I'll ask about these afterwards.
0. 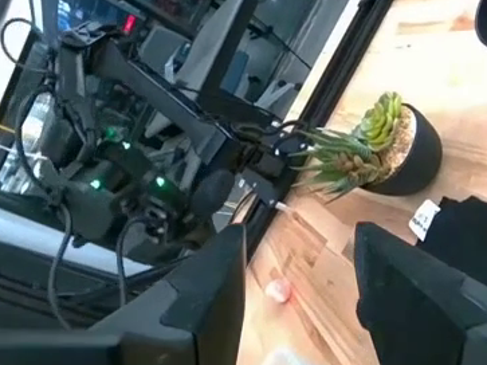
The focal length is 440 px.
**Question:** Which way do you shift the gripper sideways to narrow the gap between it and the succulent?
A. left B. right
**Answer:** B

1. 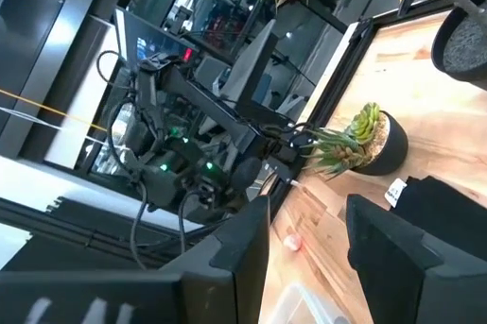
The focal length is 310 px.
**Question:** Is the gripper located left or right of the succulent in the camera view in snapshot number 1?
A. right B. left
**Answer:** B

